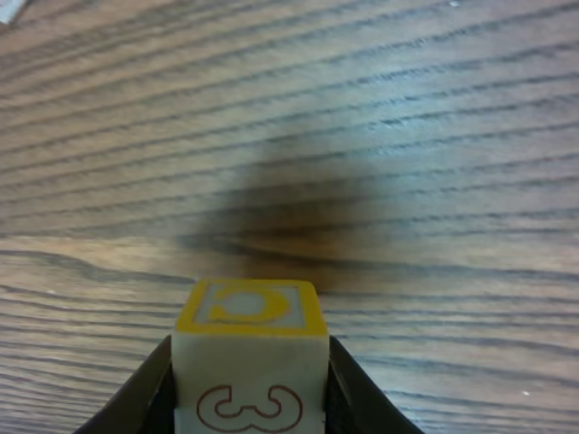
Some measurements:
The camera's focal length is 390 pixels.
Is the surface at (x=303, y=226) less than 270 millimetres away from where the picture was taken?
Yes.
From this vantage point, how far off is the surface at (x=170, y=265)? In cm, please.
The camera is 13.3 centimetres from the surface at (x=170, y=265).
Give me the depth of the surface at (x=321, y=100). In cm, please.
The surface at (x=321, y=100) sits about 12.5 centimetres away.
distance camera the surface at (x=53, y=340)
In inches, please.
Somewhere near 5.5 inches.
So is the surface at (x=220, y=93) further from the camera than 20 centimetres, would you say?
No.
